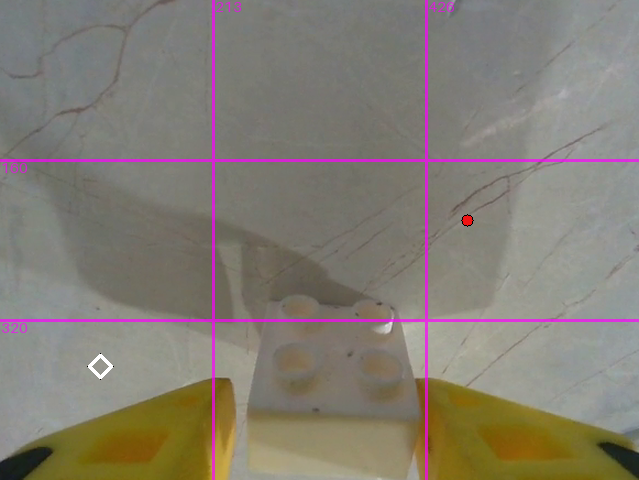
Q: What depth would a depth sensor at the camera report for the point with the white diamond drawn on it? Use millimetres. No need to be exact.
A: 115 mm
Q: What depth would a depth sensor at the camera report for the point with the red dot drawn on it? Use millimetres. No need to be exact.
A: 92 mm
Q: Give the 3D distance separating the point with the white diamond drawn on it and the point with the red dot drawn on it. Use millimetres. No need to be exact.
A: 101 mm
